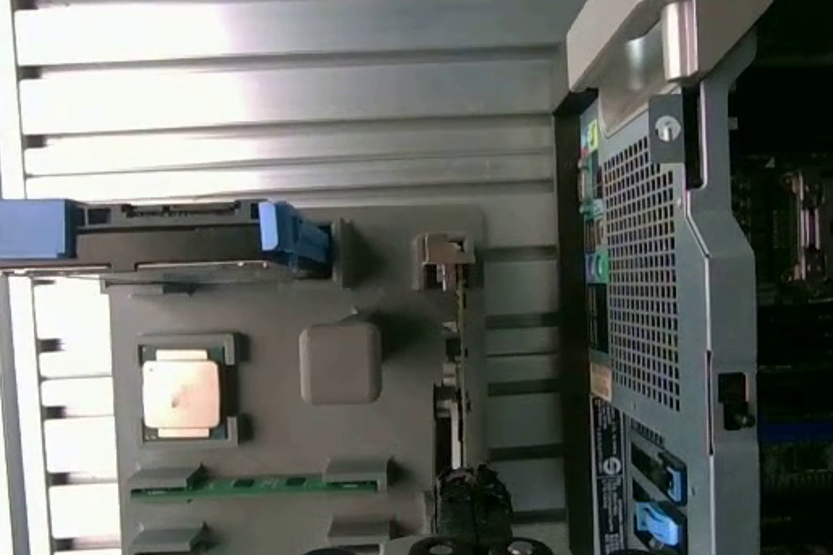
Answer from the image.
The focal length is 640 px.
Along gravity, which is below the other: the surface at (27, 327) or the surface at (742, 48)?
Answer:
The surface at (27, 327) is lower.
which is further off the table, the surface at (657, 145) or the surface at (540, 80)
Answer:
The surface at (657, 145) is higher.
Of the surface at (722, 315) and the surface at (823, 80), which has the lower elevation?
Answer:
It's the surface at (823, 80).
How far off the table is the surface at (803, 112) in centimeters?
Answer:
It's 1.8 centimetres up.
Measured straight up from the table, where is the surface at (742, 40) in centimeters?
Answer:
It's 15.3 centimetres up.
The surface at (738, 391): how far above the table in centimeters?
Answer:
It's 16.4 centimetres up.
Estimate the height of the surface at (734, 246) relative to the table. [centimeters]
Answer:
It's 16.2 centimetres up.
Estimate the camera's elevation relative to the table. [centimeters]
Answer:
It's 37.7 centimetres up.
